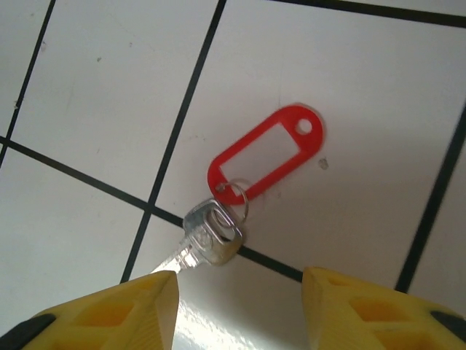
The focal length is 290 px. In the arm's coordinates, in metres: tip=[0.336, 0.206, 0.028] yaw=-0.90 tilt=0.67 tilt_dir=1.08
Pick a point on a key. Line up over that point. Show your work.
Key: pixel (210, 237)
Spot straight below the gripper: (252, 274)
Offset right in the picture: about -0.017 m
Offset up in the picture: about 0.014 m
Picture right, in the arm's axes = (cos(yaw), sin(yaw)) = (cos(-0.90), sin(-0.90)) = (0.622, -0.783)
Picture up, in the arm's axes = (-sin(yaw), cos(yaw)) = (0.783, 0.622)
Move = offset right * picture right + offset up * picture up = -0.017 * (0.622, -0.783) + 0.014 * (0.783, 0.622) = (0.000, 0.022) m
Target = tip + move = (0.336, 0.206) + (0.000, 0.022) = (0.336, 0.228) m
Length of the move = sqrt(0.000^2 + 0.022^2) = 0.022 m
Lined up before moving (within 0.02 m)? 0.022 >= 0.02, so no
